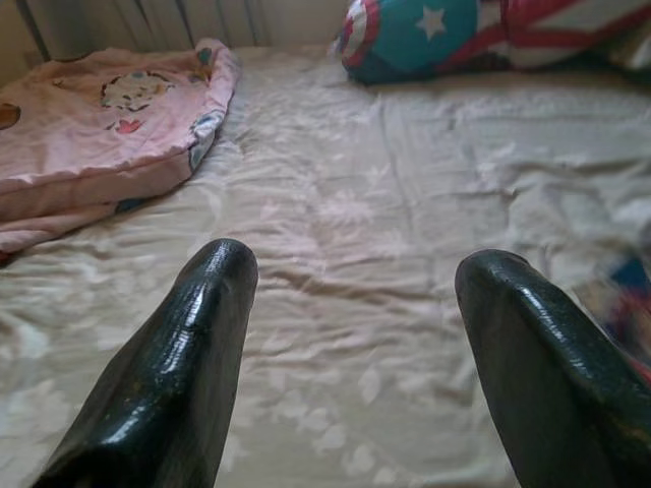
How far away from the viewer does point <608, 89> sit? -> around 34.3 inches
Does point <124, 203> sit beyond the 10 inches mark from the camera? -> yes
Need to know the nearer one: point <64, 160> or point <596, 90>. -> point <64, 160>
